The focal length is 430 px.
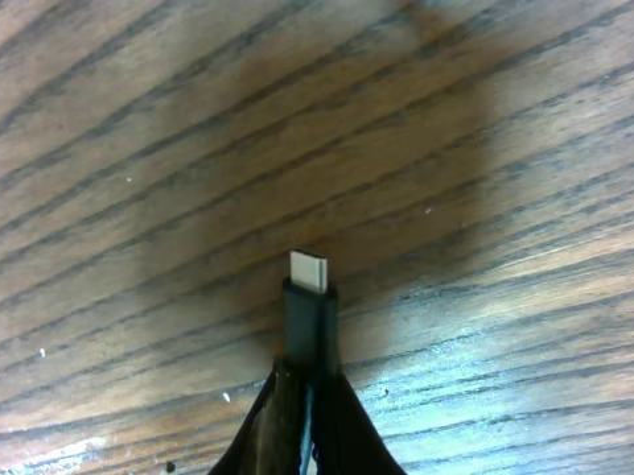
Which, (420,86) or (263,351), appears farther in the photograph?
(263,351)

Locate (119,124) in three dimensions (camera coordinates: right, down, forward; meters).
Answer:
(-0.037, -0.021, 0.080)

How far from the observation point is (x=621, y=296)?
0.278ft

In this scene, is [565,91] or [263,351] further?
[263,351]

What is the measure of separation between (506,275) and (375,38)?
0.05 metres

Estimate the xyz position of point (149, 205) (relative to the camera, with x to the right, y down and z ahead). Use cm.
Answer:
(-3.3, -0.6, 8.5)

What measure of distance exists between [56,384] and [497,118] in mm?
114

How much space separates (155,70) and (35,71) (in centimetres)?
2.3

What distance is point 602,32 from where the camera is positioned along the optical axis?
2.71 inches

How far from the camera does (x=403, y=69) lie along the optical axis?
0.240 ft

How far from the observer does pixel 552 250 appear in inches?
3.25

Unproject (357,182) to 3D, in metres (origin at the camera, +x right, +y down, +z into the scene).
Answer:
(0.008, -0.010, 0.081)

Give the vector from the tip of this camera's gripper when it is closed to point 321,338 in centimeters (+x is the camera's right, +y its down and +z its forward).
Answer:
(0.0, -1.4, -0.7)

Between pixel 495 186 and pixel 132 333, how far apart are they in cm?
8.3

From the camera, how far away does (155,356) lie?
0.323 feet

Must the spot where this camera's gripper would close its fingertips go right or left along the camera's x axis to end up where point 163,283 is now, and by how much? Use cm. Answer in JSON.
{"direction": "left", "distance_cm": 3.3}

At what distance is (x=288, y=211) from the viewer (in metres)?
0.08

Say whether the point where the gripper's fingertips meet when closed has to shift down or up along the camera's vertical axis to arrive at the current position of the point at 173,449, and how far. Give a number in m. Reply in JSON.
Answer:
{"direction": "down", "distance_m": 0.019}

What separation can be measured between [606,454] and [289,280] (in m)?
0.09

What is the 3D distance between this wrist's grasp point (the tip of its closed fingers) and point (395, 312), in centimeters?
2.5

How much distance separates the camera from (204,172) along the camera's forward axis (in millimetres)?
82

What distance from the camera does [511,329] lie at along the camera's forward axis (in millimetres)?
89

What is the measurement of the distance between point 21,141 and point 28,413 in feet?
0.23

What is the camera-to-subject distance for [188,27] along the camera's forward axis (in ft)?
0.24
